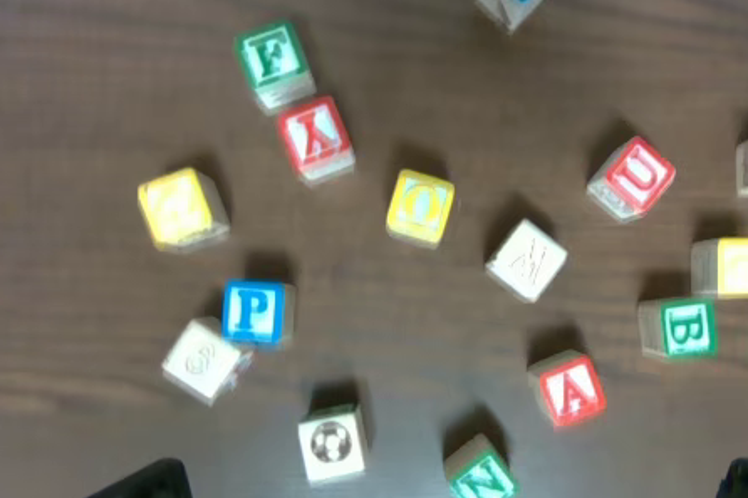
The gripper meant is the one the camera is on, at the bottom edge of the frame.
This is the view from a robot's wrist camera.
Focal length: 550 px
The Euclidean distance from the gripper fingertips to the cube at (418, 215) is 20.4 centimeters.
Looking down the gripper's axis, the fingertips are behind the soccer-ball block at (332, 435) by 15.0 centimeters.
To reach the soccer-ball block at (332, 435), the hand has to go left.
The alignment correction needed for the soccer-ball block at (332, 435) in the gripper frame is 6.0 centimeters left and 11.4 centimeters down.
